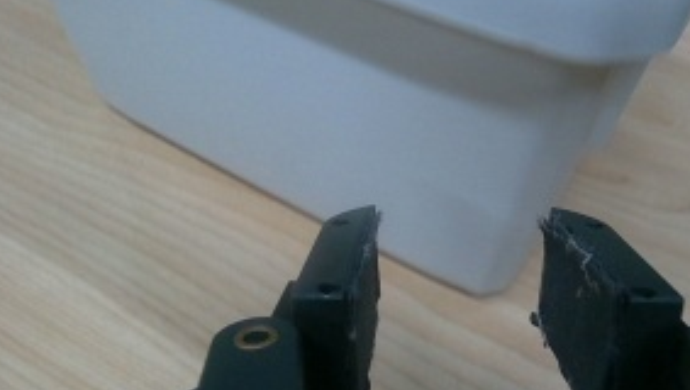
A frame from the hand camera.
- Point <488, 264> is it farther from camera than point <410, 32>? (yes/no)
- yes
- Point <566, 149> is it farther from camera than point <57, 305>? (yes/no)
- no
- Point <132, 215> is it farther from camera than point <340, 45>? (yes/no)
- yes
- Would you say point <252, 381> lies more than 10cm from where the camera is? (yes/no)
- no
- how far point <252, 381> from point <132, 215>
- ~18.1cm
